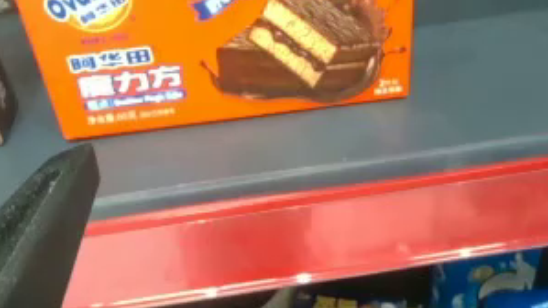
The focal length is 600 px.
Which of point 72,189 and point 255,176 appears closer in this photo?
point 72,189

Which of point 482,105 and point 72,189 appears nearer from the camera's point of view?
point 72,189

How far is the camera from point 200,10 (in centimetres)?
22.6

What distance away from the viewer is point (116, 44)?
0.227 meters

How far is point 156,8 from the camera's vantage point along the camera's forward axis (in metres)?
0.223

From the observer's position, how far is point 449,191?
0.226m

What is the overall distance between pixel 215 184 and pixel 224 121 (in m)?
0.040

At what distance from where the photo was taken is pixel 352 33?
238mm

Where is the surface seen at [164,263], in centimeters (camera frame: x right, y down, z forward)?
(-4.1, 4.1, 22.2)

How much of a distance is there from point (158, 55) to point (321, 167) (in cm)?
7.5

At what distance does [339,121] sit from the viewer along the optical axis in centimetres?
24.5

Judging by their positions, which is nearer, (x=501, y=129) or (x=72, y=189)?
(x=72, y=189)

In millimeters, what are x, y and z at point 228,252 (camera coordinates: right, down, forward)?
(-17, 37, 224)

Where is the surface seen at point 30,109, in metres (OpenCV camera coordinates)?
(-0.109, -0.020, 0.270)

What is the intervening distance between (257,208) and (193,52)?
6.6cm

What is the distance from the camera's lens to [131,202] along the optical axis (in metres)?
0.216

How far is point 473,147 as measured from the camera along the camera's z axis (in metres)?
0.226

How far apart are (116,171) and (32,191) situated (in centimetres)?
12.3

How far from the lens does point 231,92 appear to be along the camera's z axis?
24.4cm

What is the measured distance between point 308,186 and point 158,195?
0.055 meters

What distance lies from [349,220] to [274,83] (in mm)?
63
